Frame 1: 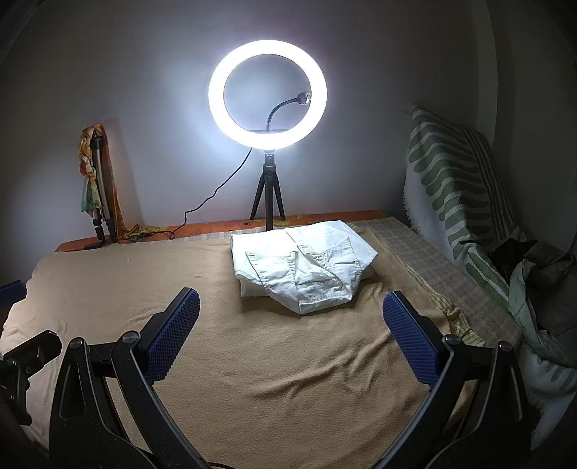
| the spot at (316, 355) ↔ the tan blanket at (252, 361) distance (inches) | 3 |
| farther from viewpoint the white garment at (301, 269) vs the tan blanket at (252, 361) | white garment |
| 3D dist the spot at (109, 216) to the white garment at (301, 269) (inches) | 21 |
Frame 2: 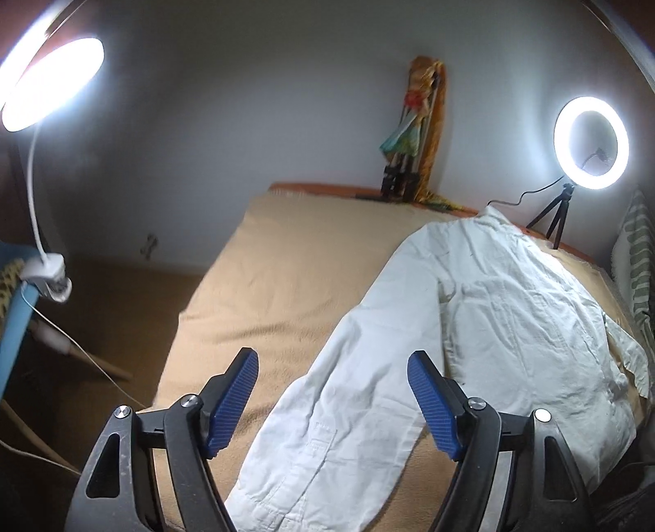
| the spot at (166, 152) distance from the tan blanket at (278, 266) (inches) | 20 |
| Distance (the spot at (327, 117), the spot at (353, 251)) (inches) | 13 |
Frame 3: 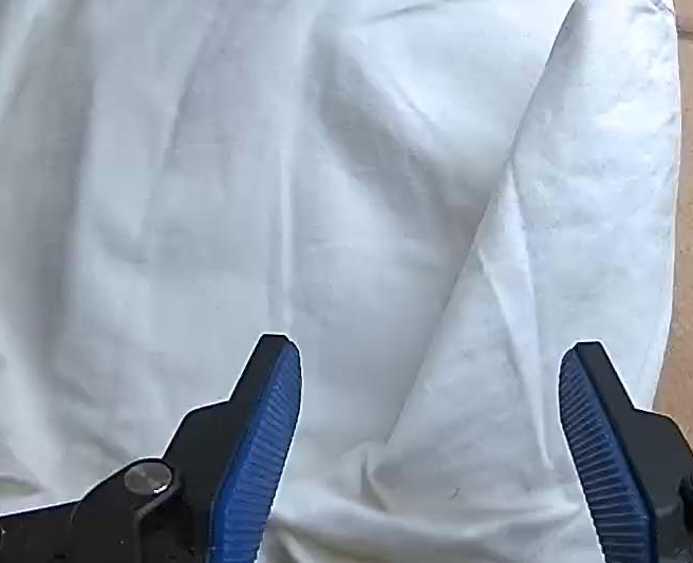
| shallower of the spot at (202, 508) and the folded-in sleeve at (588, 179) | spot at (202, 508) |
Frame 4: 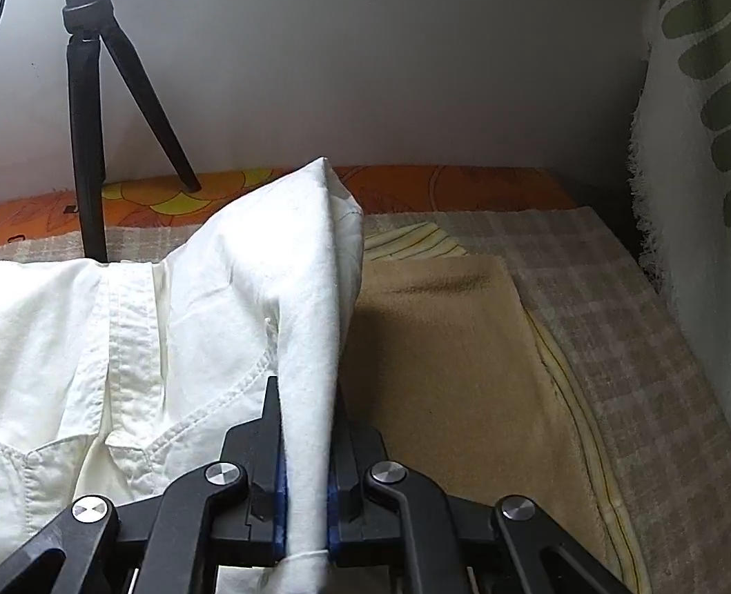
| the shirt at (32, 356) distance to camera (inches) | 5 |
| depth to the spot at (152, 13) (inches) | 8 |
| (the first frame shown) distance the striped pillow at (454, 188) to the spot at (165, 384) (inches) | 31 |
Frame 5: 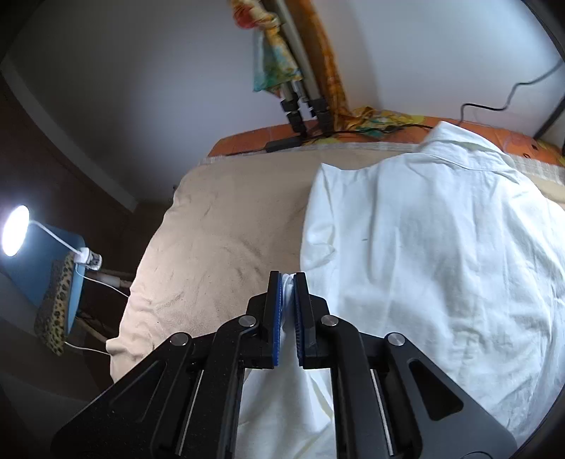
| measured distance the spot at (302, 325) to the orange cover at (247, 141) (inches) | 17 |
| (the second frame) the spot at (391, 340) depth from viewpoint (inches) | 9 |
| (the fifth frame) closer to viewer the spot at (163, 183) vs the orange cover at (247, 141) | orange cover at (247, 141) |
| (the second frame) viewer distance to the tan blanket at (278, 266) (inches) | 13 |
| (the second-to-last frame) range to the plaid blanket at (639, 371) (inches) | 9 |
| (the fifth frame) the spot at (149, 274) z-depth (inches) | 13 |
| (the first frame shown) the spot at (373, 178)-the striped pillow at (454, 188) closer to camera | striped pillow at (454, 188) |
